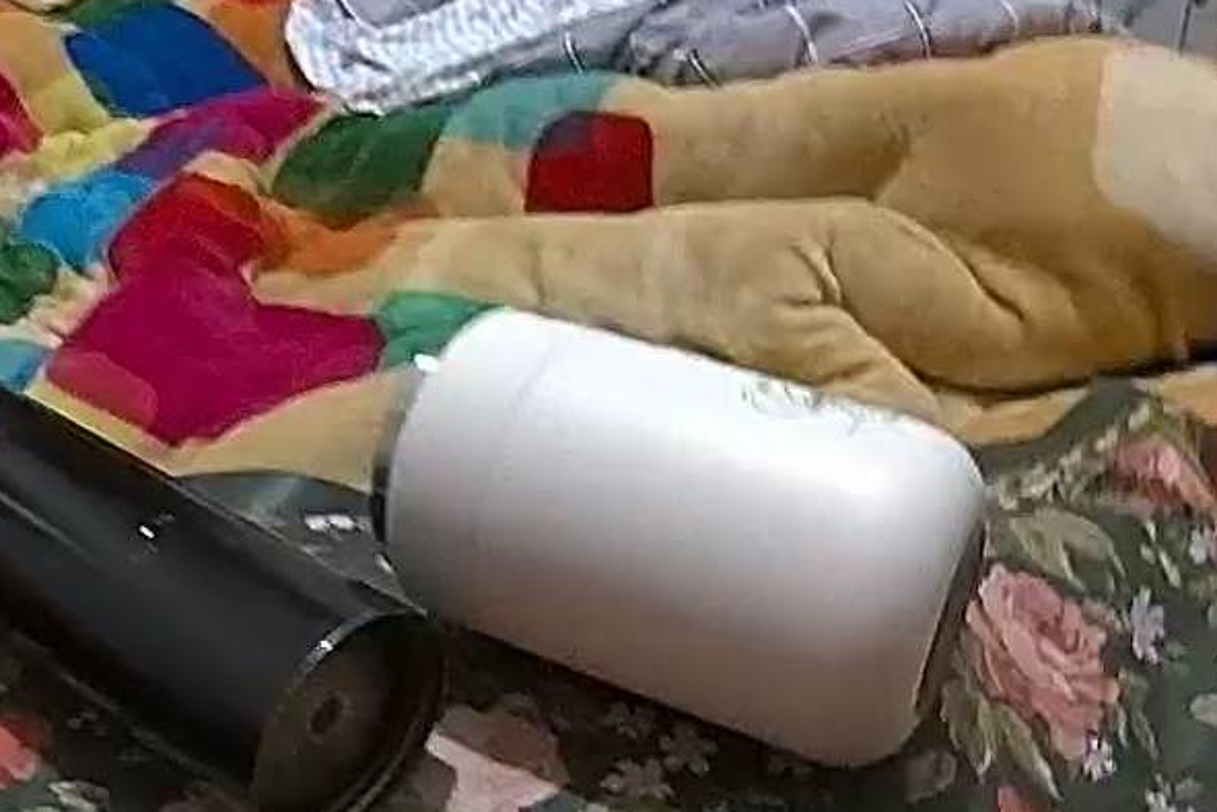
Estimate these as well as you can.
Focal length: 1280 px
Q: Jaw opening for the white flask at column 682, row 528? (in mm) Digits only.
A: 78
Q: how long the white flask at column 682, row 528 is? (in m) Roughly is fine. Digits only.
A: 0.13
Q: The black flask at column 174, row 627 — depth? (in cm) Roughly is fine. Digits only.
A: 28
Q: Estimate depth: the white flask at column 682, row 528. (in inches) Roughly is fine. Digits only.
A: 11
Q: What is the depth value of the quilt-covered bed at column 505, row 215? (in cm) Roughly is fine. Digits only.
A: 75
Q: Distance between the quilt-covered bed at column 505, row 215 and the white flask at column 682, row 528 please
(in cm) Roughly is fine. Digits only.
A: 52
